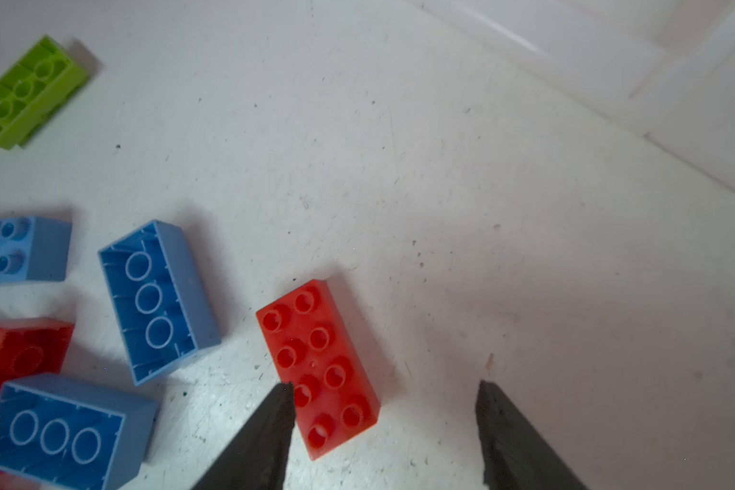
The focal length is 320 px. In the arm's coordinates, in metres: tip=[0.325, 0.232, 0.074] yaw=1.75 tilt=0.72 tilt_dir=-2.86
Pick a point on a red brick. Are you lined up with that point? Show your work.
Red brick: at (318, 365)
Where the gripper would land if lowered straight down: (389, 362)
Offset right in the image ≈ -0.031 m
Offset up in the image ≈ 0.002 m
Image right, in the arm's axes = (cos(yaw), sin(yaw)) = (cos(1.75), sin(1.75)) = (-0.178, 0.984)
Image up, in the arm's axes = (-sin(yaw), cos(yaw)) = (-0.984, -0.178)
Move = offset right × image right + offset up × image up = -0.031 × (-0.178, 0.984) + 0.002 × (-0.984, -0.178) = (0.004, -0.031) m
Target = tip + move = (0.325, 0.232) + (0.004, -0.031) = (0.329, 0.201) m
Length of the move = √(0.004² + (-0.031)²) = 0.031 m
Lined up (within 0.02 m)? 0.031 ≥ 0.02, so no
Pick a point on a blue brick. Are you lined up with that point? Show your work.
Blue brick: at (158, 300)
Where the gripper would land if lowered straight down: (389, 362)
Offset right in the image ≈ -0.117 m
Offset up in the image ≈ 0.028 m
Image right, in the arm's axes = (cos(yaw), sin(yaw)) = (cos(1.75), sin(1.75)) = (-0.178, 0.984)
Image up, in the arm's axes = (-sin(yaw), cos(yaw)) = (-0.984, -0.178)
Move = offset right × image right + offset up × image up = -0.117 × (-0.178, 0.984) + 0.028 × (-0.984, -0.178) = (-0.007, -0.120) m
Target = tip + move = (0.325, 0.232) + (-0.007, -0.120) = (0.318, 0.112) m
Length of the move = √((-0.007)² + (-0.120)²) = 0.120 m
Lined up (within 0.02 m)? 0.120 ≥ 0.02, so no
